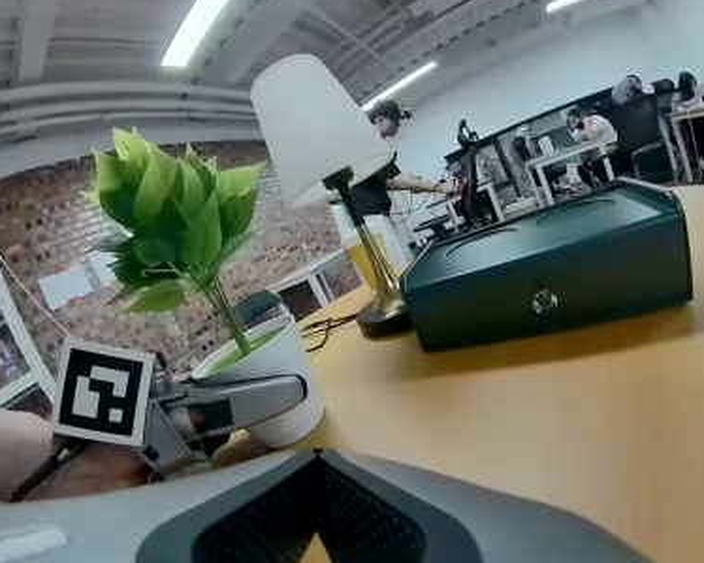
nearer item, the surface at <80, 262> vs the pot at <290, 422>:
the pot at <290, 422>
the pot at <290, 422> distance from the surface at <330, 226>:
3.67 m
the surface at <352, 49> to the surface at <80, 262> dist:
3.32 m
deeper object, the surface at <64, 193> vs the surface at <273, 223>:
the surface at <273, 223>
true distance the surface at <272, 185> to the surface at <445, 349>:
3.21 m
